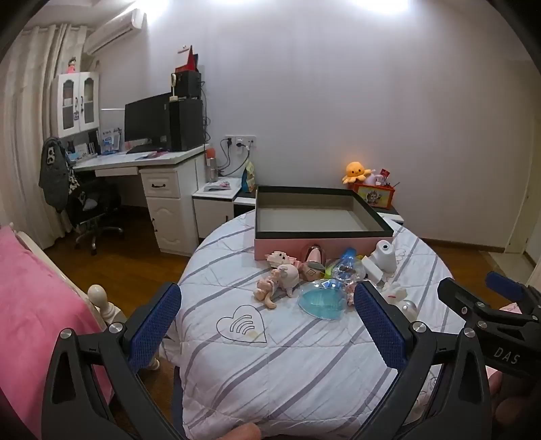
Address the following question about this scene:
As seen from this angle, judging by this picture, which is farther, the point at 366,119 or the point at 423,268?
the point at 366,119

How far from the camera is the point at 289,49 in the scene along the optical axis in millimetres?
1127

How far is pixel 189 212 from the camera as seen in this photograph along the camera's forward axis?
53.77 inches

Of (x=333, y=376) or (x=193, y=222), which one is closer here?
(x=333, y=376)

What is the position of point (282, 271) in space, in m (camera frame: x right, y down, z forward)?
(0.025, 0.072, 0.302)

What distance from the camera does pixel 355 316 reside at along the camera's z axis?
26.3 centimetres

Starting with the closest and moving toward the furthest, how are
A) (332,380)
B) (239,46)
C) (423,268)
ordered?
(332,380) → (423,268) → (239,46)

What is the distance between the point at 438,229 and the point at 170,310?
2280 mm

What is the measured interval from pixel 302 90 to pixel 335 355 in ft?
5.08

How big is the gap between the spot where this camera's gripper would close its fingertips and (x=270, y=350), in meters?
0.15

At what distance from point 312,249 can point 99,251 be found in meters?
1.87

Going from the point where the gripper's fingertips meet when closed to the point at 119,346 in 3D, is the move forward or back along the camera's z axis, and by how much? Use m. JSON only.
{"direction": "back", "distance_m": 0.077}

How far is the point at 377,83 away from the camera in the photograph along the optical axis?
44.28 inches

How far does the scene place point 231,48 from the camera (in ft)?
3.83

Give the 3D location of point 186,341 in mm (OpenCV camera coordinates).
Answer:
(-107, 161, 235)

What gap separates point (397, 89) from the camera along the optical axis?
1.11 metres

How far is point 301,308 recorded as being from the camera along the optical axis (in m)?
0.28

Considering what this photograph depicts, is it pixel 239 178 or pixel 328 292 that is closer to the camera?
pixel 328 292

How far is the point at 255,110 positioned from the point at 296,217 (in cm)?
121.1

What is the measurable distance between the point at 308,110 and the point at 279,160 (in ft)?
1.48

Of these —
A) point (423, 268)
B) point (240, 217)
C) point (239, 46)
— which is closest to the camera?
point (423, 268)

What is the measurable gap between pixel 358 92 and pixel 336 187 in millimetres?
777

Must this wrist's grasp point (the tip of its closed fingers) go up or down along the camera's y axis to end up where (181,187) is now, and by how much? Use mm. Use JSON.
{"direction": "up", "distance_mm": 257}

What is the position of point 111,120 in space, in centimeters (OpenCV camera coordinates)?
(-164.8, -109.5, 158.0)

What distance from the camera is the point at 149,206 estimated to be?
1.29m

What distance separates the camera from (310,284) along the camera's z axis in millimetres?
312

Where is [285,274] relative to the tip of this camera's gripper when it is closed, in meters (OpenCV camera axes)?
(0.030, 0.042, 0.173)
